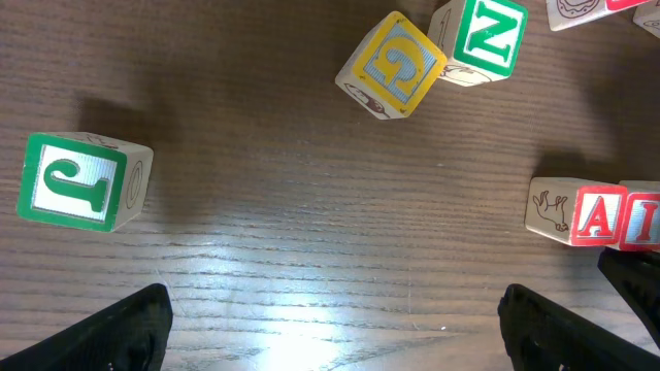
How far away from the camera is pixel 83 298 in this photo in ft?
0.49

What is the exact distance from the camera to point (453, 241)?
0.18 m

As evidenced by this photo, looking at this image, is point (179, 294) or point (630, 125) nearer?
point (179, 294)

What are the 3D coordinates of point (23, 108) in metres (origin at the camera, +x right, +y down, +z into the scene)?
(-0.124, -0.031, 0.134)

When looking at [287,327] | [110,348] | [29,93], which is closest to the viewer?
[110,348]

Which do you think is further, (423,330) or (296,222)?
(423,330)

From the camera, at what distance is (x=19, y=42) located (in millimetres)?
130

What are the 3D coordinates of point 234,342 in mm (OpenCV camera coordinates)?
(-49, 79, 167)

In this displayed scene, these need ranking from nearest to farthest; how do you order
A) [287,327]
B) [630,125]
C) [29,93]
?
1. [29,93]
2. [287,327]
3. [630,125]

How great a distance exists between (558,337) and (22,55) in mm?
198

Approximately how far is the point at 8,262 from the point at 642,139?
333 millimetres

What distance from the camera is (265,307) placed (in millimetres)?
167

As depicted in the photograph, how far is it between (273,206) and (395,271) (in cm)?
7.3

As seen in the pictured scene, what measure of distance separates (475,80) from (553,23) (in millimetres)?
62

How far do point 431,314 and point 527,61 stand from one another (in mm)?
146

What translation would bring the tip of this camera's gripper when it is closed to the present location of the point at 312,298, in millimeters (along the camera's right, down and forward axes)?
(-9, 24, 76)

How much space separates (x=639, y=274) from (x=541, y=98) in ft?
0.34

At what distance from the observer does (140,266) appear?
152 mm

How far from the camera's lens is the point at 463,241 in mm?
183

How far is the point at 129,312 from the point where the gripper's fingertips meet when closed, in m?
0.05

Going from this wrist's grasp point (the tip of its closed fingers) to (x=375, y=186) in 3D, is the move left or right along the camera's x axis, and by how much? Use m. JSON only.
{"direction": "right", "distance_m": 0.023}

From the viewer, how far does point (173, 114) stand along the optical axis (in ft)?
0.47

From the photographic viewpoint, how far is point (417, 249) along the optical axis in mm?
179

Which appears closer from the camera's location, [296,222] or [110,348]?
[110,348]

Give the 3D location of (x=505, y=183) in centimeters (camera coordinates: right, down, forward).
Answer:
(9.5, -0.1, 18.3)

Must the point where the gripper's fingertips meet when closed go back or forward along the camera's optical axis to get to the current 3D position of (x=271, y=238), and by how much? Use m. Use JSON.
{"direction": "forward", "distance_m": 0.067}

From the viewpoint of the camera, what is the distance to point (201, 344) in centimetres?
16.3
